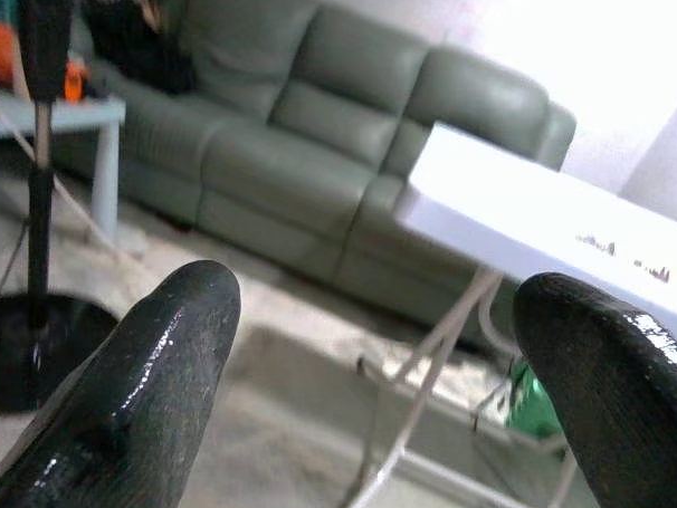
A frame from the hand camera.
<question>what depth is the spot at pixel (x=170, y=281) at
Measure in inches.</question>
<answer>I'd say 3 in.</answer>
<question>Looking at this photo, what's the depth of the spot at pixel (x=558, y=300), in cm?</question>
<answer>About 9 cm from the camera.</answer>
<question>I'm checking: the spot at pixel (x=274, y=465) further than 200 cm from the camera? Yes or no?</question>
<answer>No</answer>
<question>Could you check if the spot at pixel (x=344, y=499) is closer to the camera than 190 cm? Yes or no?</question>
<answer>Yes</answer>
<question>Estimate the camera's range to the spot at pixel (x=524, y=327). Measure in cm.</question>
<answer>Close to 10 cm.</answer>
